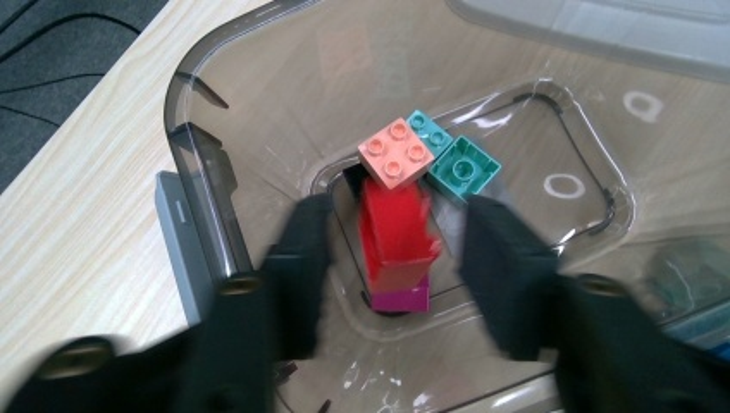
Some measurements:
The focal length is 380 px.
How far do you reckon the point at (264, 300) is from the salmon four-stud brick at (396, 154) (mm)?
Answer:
152 mm
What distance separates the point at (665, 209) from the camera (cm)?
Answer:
23.7 cm
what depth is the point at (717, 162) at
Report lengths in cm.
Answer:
24.0 cm
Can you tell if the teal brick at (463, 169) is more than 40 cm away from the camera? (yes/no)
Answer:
no
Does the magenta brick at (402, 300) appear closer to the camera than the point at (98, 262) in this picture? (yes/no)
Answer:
yes
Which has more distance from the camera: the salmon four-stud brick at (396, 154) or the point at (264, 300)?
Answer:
the salmon four-stud brick at (396, 154)
